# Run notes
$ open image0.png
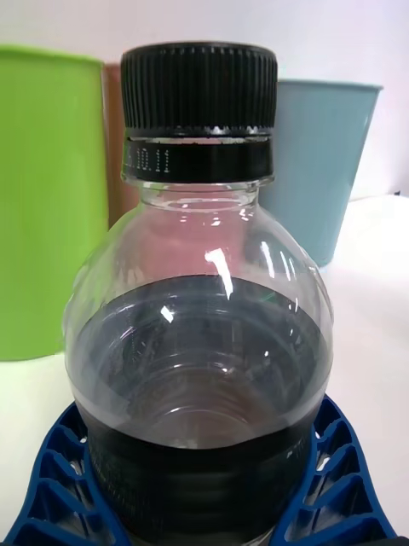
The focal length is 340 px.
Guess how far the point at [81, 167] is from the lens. Approximately 0.242 meters
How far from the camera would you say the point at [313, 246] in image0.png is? Approximately 0.430 meters
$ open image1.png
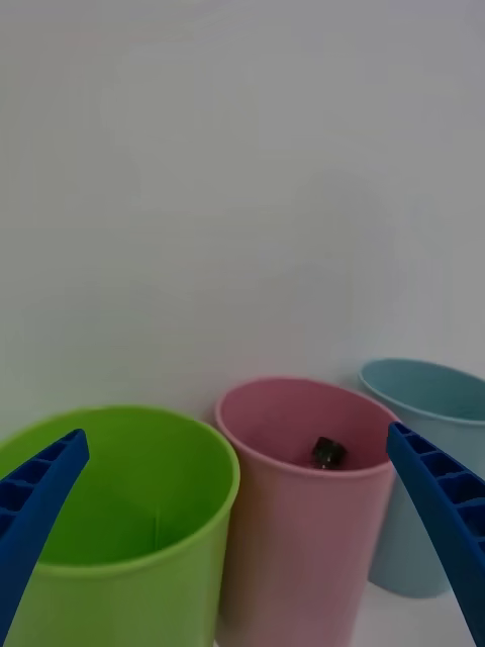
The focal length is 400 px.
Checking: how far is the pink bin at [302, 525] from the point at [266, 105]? Approximately 0.350 meters
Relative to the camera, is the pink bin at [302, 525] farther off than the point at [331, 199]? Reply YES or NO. NO
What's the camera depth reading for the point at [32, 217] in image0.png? Approximately 0.228 meters
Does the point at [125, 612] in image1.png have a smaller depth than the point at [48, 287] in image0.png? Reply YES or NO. YES
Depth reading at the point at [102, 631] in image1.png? Approximately 0.201 meters
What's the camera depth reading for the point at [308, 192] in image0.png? Approximately 0.394 meters
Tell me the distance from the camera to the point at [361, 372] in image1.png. Approximately 0.452 meters
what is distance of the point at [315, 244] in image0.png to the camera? Approximately 0.429 meters
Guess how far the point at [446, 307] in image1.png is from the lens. Approximately 0.572 meters
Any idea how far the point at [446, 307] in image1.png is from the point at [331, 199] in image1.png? Approximately 0.283 meters
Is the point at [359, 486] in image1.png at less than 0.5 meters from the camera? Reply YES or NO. YES
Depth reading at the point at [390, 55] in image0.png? Approximately 0.605 meters
